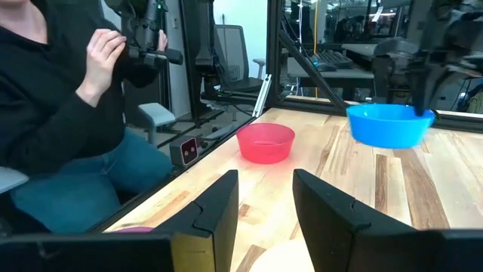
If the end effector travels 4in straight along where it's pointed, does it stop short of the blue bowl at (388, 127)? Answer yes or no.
Yes
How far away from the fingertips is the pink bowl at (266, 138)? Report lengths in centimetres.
44.3cm
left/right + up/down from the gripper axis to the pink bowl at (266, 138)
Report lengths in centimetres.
Right: 3.5cm, down: 13.7cm
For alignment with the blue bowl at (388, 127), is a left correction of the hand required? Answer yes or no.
No
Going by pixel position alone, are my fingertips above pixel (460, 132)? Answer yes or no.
No
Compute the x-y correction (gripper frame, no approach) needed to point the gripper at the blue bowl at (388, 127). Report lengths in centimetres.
Right: 18.1cm, down: 4.5cm
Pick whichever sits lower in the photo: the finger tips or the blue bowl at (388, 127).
The finger tips
